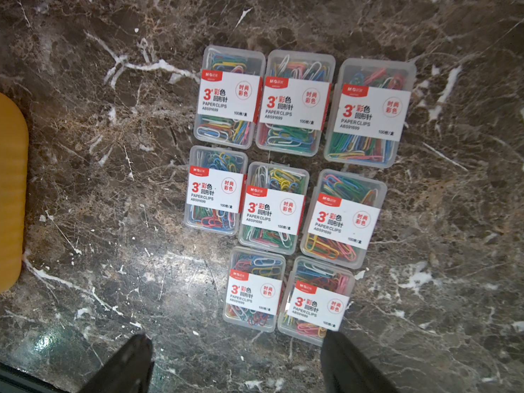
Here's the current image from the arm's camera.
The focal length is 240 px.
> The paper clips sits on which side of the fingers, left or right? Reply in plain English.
It's right for the paper clips.
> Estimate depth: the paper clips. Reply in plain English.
That's 199 millimeters.
